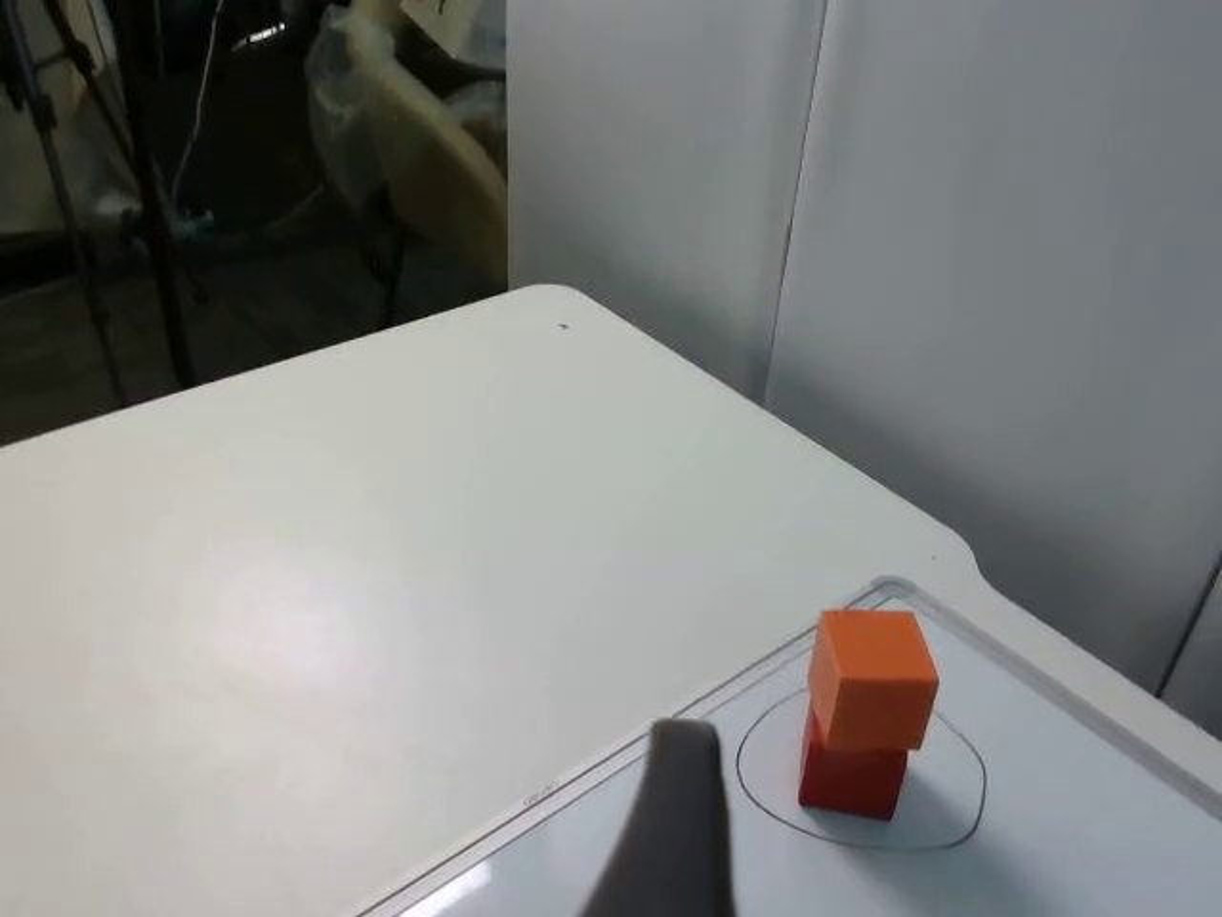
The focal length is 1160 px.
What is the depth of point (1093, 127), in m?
0.695
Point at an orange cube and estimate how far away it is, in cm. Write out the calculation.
Location: (871, 663)
Edge pixels: (874, 612), (874, 749)
Span in the image = 749 - 612 = 137 px
True span ~ 6.8 cm
Depth = focal length * true span / span in the image = 1160 * 6.8 / 137 = 57.6 cm
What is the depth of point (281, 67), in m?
3.458
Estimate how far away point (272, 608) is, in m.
0.727
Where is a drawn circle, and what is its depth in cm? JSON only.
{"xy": [944, 793], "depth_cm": 63.6}
